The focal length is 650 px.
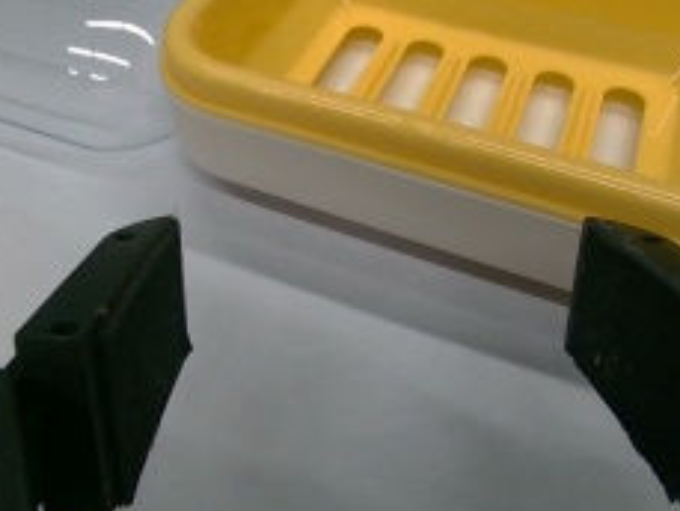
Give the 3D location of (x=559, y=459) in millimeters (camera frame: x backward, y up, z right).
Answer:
(-117, -36, 39)

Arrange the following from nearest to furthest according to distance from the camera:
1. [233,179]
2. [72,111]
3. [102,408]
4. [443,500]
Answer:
[102,408], [443,500], [233,179], [72,111]

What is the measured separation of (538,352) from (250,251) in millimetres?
64

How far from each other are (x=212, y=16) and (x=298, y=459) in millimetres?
96

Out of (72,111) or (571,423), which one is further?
(72,111)

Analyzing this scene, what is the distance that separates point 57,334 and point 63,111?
0.125 m

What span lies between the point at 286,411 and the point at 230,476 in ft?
0.050

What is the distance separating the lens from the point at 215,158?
0.140 metres

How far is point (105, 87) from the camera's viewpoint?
17.8 centimetres

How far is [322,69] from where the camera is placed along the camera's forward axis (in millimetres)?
169

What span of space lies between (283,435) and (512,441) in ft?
0.136

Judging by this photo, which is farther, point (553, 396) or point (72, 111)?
point (72, 111)

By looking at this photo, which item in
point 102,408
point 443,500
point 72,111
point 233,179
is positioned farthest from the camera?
point 72,111

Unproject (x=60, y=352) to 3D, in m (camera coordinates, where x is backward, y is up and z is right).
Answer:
(-0.064, -0.010, -0.028)

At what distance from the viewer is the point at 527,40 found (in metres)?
0.174

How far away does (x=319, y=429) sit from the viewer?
11.9 cm

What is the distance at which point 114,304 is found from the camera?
7.1cm

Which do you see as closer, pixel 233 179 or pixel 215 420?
pixel 215 420

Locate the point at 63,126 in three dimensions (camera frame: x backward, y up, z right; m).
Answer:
(-0.168, 0.034, -0.073)

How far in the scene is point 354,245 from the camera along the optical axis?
0.475 feet

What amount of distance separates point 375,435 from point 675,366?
58 millimetres

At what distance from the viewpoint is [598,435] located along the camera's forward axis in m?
0.119

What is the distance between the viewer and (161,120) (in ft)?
0.556
